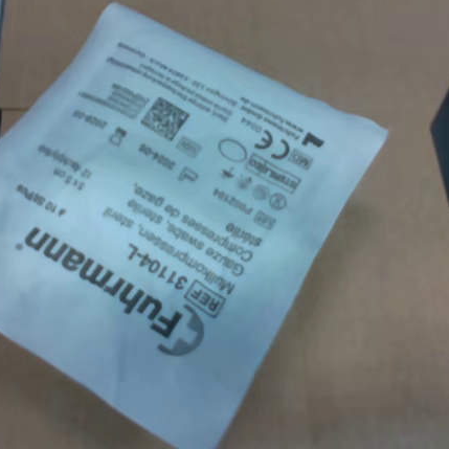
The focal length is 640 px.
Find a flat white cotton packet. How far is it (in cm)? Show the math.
Position in the image: (147, 250)
Endpoints: (9, 131), (295, 297)
Span in the image = √((295 - 9)² + (297 - 131)²) = 331 px
Actual span ≈ 7.1 cm
Depth = focal length · actual span / span in the image = 640 · 7.1 / 331 = 13.7 cm
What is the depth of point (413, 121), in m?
0.186
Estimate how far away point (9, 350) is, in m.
0.144
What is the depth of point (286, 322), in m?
0.155
